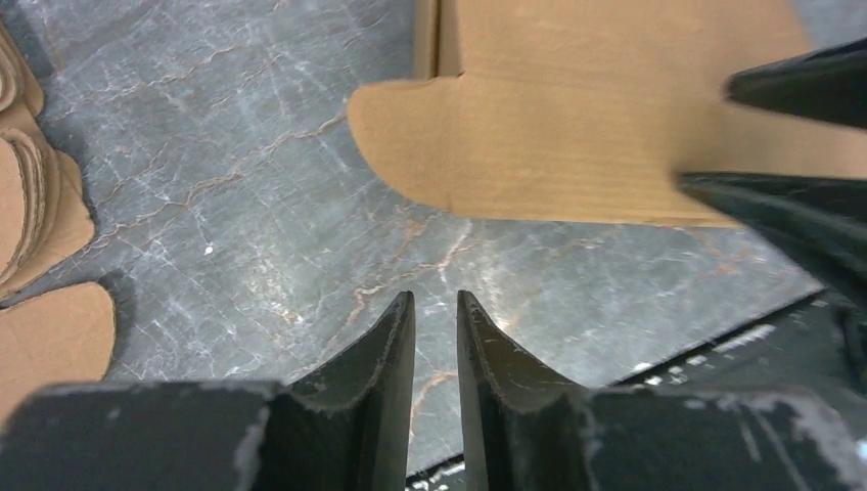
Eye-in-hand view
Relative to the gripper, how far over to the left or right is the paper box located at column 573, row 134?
51 millimeters right
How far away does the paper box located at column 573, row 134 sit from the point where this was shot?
162 millimeters
